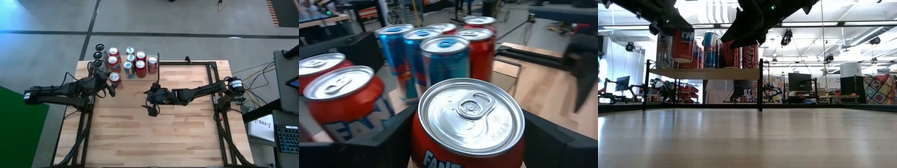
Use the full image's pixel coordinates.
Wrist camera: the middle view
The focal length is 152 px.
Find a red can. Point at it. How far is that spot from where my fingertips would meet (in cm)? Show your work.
Where the fingertips would meet: pixel (464, 111), depth ≈ 11.0 cm
Red can: pixel (469, 126), depth ≈ 7.3 cm
Forward = object depth − fingertip depth = 7.3 − 11.0 = -3.7 cm
Right of the fingertips ≈ -0.1 cm
Down from the fingertips ≈ 0.1 cm
Total distance = √(forward² + right² + down²) = √((-3.7)² + (-0.1)² + 0.1²) = 3.7 cm
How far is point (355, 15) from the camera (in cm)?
282.3
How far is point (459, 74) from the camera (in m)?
0.161
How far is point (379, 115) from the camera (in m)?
0.146
